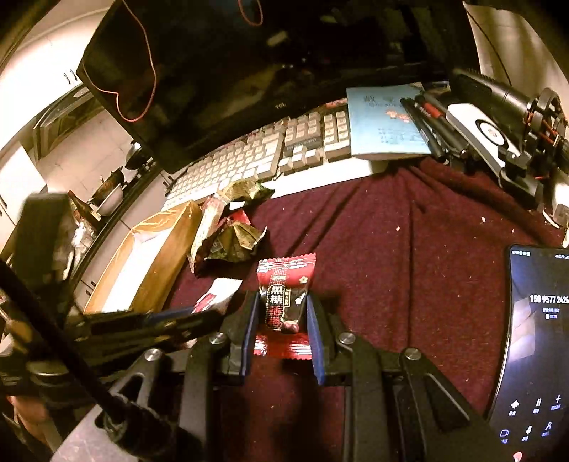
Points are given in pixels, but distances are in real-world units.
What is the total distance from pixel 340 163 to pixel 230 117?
0.243 metres

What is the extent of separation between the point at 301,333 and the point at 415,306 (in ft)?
0.223

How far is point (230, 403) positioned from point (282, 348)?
0.199 ft

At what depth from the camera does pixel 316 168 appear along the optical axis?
25.2 centimetres

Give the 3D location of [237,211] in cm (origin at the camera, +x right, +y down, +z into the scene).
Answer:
(-5.3, -3.5, 25.4)

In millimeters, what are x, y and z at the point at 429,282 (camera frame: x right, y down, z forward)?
(89, 25, 111)

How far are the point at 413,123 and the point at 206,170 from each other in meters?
0.351

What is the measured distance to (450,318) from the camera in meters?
0.090

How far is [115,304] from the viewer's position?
0.292 m

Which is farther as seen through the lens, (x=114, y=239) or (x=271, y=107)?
(x=114, y=239)

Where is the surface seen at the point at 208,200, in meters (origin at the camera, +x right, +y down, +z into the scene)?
(-0.098, -0.053, 0.277)

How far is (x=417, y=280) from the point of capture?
0.116 meters

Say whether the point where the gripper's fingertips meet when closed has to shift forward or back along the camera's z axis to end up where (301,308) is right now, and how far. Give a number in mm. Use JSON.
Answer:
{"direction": "back", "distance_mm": 19}

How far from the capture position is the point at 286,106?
0.319 meters

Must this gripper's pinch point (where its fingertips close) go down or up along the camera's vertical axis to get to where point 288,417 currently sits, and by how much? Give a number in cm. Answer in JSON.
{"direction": "down", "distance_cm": 6.4}

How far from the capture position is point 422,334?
94 mm

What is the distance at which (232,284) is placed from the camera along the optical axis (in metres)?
0.174

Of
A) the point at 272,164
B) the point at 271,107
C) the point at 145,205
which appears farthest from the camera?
the point at 145,205

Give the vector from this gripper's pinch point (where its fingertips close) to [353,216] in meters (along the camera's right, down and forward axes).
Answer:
(0.059, -0.057, 0.051)

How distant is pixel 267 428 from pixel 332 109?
374 millimetres

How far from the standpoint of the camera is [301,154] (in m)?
0.257

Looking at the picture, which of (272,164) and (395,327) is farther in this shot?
(272,164)

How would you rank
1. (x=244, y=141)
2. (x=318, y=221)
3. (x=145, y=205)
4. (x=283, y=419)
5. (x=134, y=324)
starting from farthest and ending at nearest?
(x=145, y=205) > (x=244, y=141) > (x=318, y=221) > (x=134, y=324) > (x=283, y=419)

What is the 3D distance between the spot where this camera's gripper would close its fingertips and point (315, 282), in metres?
0.035

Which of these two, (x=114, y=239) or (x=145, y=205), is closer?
(x=114, y=239)

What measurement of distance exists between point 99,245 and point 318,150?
107.3 cm

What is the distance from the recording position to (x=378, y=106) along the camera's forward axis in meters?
0.220
